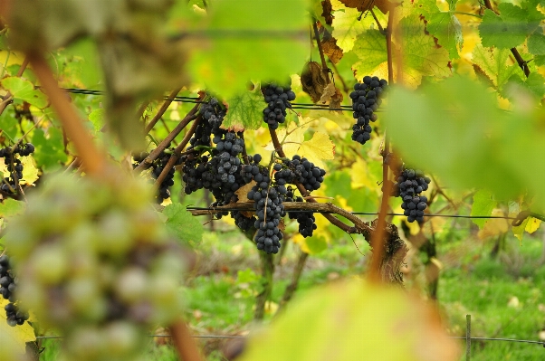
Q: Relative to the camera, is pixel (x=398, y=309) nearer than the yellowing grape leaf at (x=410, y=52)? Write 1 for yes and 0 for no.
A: 1
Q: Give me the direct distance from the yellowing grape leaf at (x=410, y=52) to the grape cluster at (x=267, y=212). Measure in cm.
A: 39.1 cm
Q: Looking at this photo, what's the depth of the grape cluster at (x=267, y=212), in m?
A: 1.522 m
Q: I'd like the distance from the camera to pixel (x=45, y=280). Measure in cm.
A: 71.1 cm
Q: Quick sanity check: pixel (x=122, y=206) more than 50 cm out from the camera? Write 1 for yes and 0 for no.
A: 1
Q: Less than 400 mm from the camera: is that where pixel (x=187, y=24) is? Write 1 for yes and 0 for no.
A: 0
